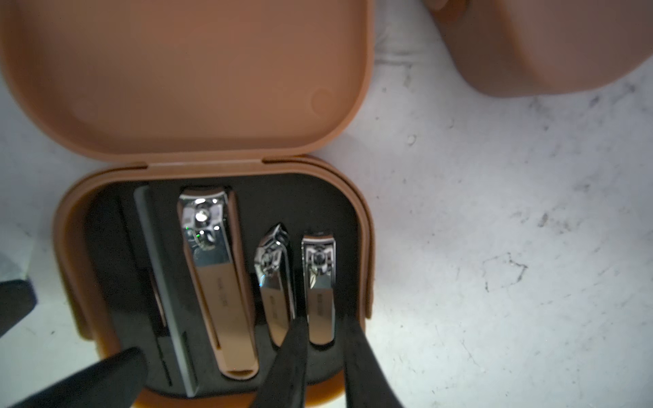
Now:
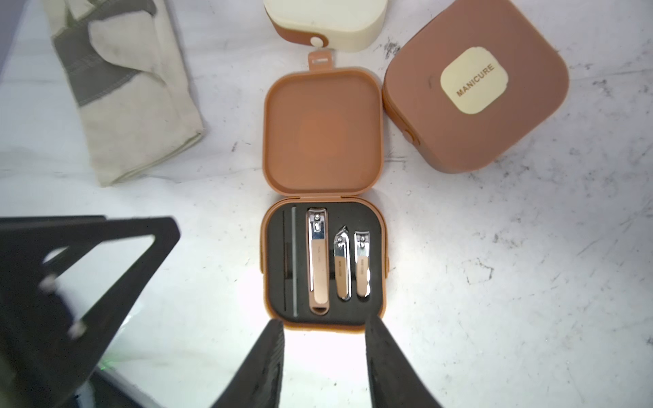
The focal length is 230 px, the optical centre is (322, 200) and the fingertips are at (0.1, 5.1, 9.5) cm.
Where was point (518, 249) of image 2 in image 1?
[571, 234]
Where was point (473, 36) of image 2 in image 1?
out of view
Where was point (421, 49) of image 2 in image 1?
out of view
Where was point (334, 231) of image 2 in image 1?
[256, 236]
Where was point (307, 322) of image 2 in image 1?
[219, 395]
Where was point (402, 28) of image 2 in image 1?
out of view
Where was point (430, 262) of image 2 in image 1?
[433, 266]
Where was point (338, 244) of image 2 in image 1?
[266, 267]
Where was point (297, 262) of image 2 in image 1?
[174, 307]
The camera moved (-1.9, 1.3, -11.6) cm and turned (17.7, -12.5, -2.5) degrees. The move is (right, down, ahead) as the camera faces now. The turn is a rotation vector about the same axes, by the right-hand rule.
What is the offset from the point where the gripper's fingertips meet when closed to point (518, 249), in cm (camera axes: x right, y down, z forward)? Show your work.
Same point in image 1: (571, 234)
Lens distortion: small
Corrected for the turn = (571, 234) rotated by (-17.7, 12.5, 2.5) degrees = (766, 362)
Shift in x = 766 - 518 = 248 px
Pixels from centre = 766 - 322 = 444 px
Depth = (focal length * move right - pixels from centre * move ahead) / shift = (230 * (-1.9) - 444 * (-11.6)) / 248 = (-437 - (-5150.4)) / 248 = 4713.4 / 248 = 19.0 cm
Right of the camera ≈ 16.3 cm
Down from the camera ≈ 3.8 cm
Offset = (right, down, depth) - fingertips = (16.3, 3.8, 19.0) - (0.1, 5.1, 9.5) = (16.2, -1.3, 9.5) cm
Between the fingers? no
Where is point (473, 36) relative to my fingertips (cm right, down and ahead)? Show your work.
Same point in image 1: out of view, so can't triangulate
Estimated depth ≈ 17.0 cm
Right of the camera ≈ 11.2 cm
Down from the camera ≈ -11.3 cm
Offset = (right, down, depth) - fingertips = (11.2, -11.3, 17.0) - (0.1, 5.1, 9.5) = (11.1, -16.4, 7.5) cm
Between the fingers? no
